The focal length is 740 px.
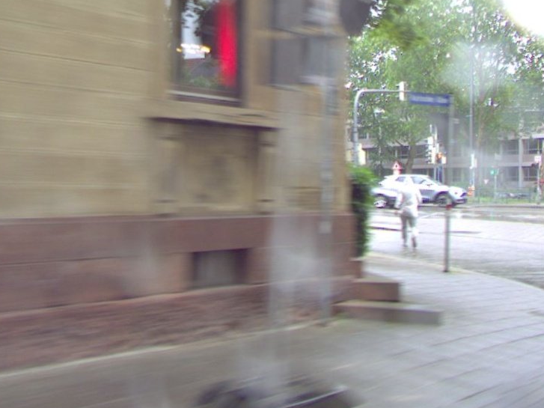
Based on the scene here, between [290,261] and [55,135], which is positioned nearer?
[55,135]

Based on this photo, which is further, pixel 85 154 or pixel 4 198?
pixel 85 154

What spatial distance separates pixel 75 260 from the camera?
5162 millimetres

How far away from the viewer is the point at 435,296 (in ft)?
31.9

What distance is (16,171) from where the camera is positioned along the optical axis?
483 cm

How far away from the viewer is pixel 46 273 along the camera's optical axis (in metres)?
4.95

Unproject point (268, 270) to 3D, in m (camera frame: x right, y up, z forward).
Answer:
(-0.05, -0.57, 6.74)

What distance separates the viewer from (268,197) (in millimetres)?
6797

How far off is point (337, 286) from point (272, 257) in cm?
98

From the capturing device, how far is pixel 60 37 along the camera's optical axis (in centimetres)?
508

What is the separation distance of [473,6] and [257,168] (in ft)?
194

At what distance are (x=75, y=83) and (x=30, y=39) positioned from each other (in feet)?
1.53

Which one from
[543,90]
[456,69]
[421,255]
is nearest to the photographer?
[421,255]

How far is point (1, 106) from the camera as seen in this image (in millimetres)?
4728

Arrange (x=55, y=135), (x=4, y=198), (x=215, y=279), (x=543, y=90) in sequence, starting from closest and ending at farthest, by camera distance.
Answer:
1. (x=4, y=198)
2. (x=55, y=135)
3. (x=215, y=279)
4. (x=543, y=90)

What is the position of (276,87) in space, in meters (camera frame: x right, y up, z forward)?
(0.02, 1.02, 6.89)

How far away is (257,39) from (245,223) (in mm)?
1599

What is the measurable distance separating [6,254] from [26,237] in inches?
7.1

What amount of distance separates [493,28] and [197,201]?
5673 cm

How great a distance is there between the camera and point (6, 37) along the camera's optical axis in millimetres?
4738

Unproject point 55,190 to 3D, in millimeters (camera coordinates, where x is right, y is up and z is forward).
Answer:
(-1526, 90, 5077)

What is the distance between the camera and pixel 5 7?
15.6 ft
